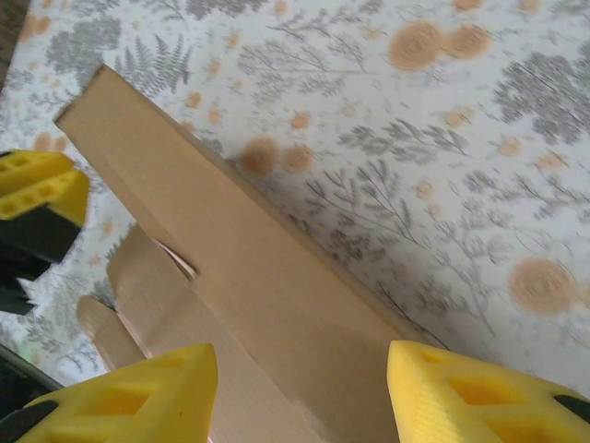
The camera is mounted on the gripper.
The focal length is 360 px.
Seen from the camera, the point at (x=154, y=247) lies further off than the point at (x=172, y=231) by about 0.214 metres.
The distance from the camera to the point at (x=426, y=295) is 0.280 metres.
The distance from the point at (x=26, y=185) to the point at (x=154, y=247) is 0.152 metres.
The distance from the camera to the point at (x=284, y=113) is 0.356 metres.
The point at (x=335, y=312) and the point at (x=264, y=76) are 0.297 metres apart.
